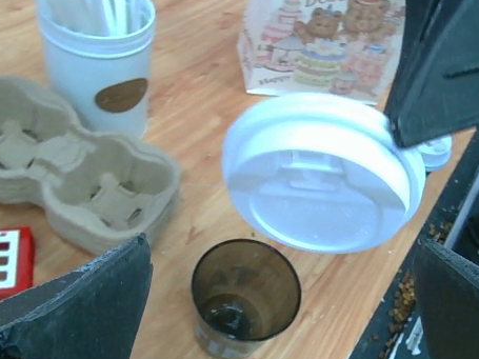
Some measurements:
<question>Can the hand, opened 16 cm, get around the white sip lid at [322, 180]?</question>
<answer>Yes</answer>
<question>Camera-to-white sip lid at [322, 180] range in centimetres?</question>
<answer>18.1 cm</answer>
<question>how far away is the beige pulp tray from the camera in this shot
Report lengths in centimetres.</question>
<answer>43.3 cm</answer>
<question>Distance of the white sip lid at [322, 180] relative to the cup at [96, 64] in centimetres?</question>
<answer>32.7 cm</answer>
